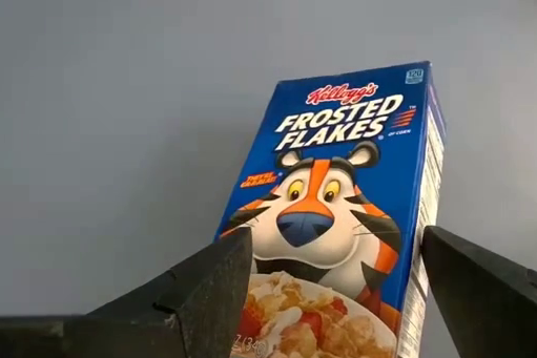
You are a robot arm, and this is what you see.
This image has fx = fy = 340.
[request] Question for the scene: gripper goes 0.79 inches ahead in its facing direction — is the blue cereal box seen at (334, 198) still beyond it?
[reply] No
